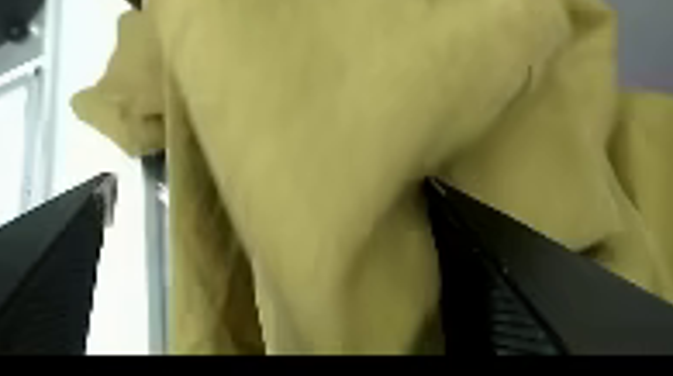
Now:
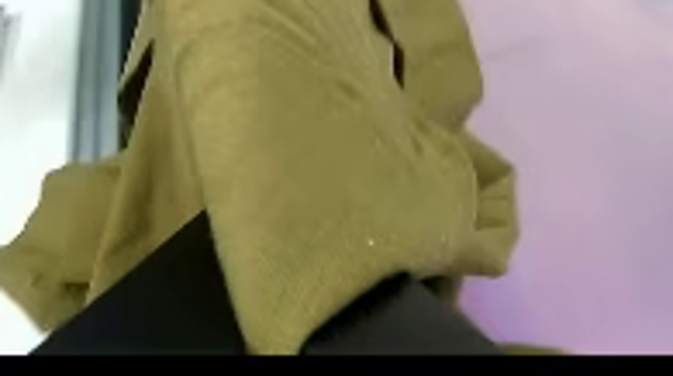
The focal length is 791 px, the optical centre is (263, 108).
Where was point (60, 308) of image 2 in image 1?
[145, 137]
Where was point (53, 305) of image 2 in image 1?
[139, 135]
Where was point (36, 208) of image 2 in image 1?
[114, 51]
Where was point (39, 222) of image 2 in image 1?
[119, 63]
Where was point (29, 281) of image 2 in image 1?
[116, 116]
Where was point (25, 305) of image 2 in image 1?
[114, 137]
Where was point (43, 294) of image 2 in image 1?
[129, 127]
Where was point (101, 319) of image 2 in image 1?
on the gripper
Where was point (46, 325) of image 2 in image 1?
[134, 152]
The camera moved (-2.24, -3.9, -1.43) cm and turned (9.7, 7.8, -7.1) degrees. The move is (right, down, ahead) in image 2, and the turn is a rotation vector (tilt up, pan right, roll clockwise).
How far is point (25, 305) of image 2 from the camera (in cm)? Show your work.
Same point in image 1: (114, 137)
Lens distortion: small
Without the rotation = (114, 137) rotated by (-9.7, -7.8, 7.1) degrees = (-16, 250)
Disparity in y = 250 - 305 = -55 px
Pixels from centre = 250 - 108 = 142 px
Depth = (focal length × move down - pixels from centre × move ahead) / disparity = (791 × (-3.9) - 142 × (-1.43)) / (-55) = (-3084.9 - (-203.06)) / (-55) = -2881.84 / (-55) = 52.4 cm
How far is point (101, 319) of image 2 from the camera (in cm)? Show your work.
Same point in image 1: it moves with the camera, so can't triangulate
Depth by eye ≈ 14.8 cm
